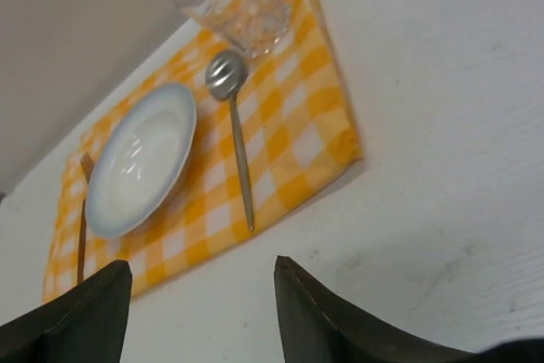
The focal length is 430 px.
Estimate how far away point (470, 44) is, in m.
0.268
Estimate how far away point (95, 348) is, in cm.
10.6
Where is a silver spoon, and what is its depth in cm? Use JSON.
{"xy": [226, 71], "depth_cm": 42.3}
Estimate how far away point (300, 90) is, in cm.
32.7
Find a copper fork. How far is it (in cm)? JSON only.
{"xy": [81, 244], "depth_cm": 52.5}
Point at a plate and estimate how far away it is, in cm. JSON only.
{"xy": [139, 166], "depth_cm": 48.2}
